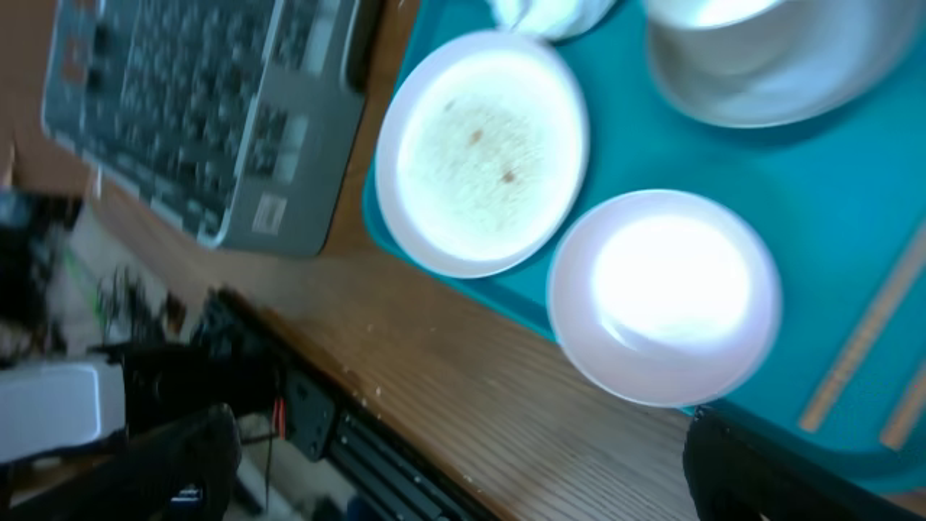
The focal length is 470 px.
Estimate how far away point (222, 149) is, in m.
0.524
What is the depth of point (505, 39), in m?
0.346
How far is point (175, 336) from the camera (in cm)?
62.8
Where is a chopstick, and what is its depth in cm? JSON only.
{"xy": [912, 262], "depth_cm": 23.6}
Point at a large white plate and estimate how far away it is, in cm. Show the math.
Pixel: (502, 60)
Edges: (441, 274), (521, 37)
Size in the image = √((521 - 441)² + (274 - 37)²) = 250 px
Physical size ≈ 18.6 cm
Depth = focal length · physical size / size in the image = 470 · 18.6 / 250 = 35.0 cm
